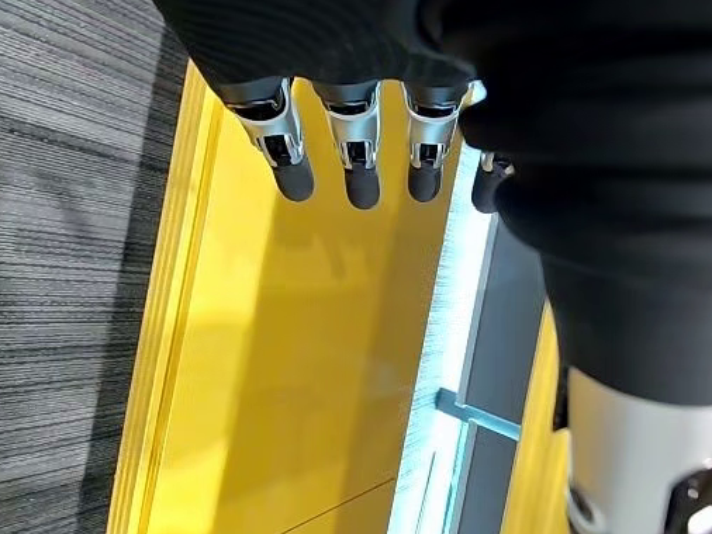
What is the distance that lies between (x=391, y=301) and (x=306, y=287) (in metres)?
0.159

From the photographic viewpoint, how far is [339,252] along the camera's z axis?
0.502 meters

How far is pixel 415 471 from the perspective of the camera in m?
0.941

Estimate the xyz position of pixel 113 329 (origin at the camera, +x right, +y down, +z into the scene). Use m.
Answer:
(-0.274, 0.072, 0.518)

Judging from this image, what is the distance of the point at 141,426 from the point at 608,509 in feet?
1.266

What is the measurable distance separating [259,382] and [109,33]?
0.390 metres

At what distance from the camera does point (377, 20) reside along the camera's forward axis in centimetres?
7.4

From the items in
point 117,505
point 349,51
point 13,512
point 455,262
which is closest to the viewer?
point 349,51

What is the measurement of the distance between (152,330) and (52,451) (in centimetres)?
23.9

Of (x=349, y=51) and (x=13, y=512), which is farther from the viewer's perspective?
(x=13, y=512)

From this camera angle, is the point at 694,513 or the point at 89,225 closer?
the point at 694,513

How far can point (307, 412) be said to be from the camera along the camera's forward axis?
0.494 meters

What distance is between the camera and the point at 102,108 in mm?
487

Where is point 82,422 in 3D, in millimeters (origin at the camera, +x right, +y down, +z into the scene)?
(-303, 174, 503)

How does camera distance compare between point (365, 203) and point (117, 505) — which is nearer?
point (365, 203)

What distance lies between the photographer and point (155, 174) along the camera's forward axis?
0.532 metres

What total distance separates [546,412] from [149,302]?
1.085 feet

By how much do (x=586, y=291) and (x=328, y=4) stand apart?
0.195ft

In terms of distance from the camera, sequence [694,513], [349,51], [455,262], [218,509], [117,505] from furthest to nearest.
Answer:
1. [455,262]
2. [218,509]
3. [117,505]
4. [349,51]
5. [694,513]

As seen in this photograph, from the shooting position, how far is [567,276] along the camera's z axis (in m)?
0.061

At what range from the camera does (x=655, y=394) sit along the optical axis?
0.186ft

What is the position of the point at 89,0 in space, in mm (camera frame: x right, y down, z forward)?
(-261, -261, 467)

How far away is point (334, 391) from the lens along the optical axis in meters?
0.525
